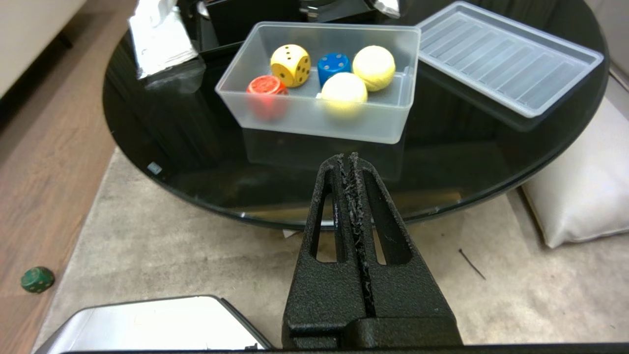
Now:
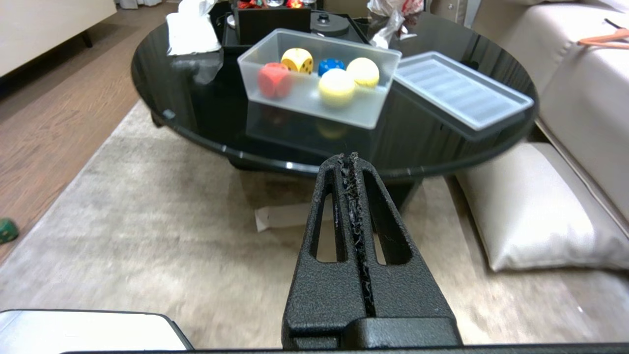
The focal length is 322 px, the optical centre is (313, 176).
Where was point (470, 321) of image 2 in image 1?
[528, 307]
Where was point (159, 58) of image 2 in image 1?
[132, 84]
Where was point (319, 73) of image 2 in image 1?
[320, 77]
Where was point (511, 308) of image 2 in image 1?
[573, 286]
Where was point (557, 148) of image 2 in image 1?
[620, 78]
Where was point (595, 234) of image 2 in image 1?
out of view
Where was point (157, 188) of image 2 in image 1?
[173, 205]
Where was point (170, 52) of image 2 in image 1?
[141, 74]
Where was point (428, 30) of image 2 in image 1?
out of view
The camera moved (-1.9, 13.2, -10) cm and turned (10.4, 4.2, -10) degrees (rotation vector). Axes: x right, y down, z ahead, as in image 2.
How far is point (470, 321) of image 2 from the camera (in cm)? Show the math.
In image 1: (528, 307)
Lens distortion: small
With the camera's turn undone = (528, 307) rotated by (-10.4, -4.2, 10) degrees = (484, 410)
Disparity in y = 410 - 321 = 89 px
Pixels from centre = 410 - 176 = 234 px
Depth = (focal length × move down - pixels from centre × move ahead) / disparity = (322 × 13.2 - 234 × (-10)) / 89 = (4250.4 - (-2340)) / 89 = 6590.4 / 89 = 74.0 cm
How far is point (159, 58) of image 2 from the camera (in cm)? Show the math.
In image 1: (132, 84)
Lens distortion: small
With the camera's turn undone = (132, 84) rotated by (-10.4, -4.2, 10) degrees = (122, 110)
Disparity in y = 110 - 58 = 52 px
Pixels from centre = 110 - 176 = -66 px
Depth = (focal length × move down - pixels from centre × move ahead) / disparity = (322 × 13.2 - (-66) × (-10)) / 52 = (4250.4 - 660) / 52 = 3590.4 / 52 = 69.0 cm
